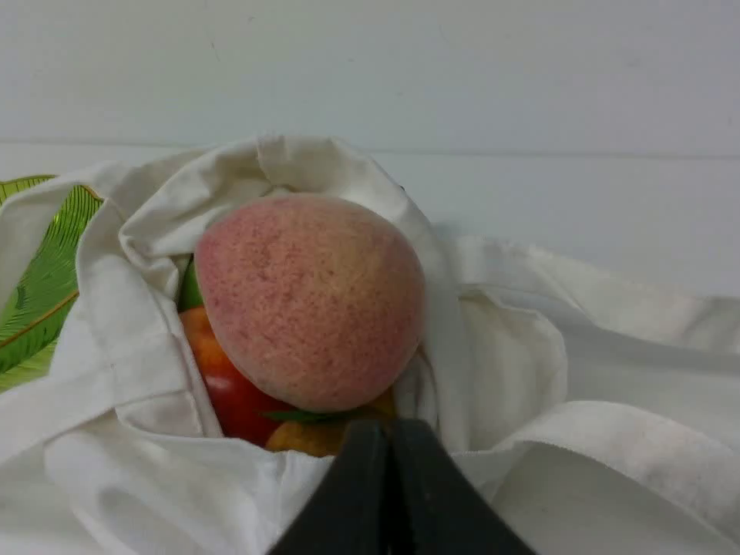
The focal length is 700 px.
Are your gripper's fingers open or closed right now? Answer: They look closed.
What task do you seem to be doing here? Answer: I seem to be packing or unpacking fruit or produce with a white cloth bag.
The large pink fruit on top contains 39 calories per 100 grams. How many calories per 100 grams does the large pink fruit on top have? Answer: 39 calories
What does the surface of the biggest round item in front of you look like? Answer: It is pinkish and covered in small darker speckles.
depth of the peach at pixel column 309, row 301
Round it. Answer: The peach at pixel column 309, row 301 sits about 22 cm away.
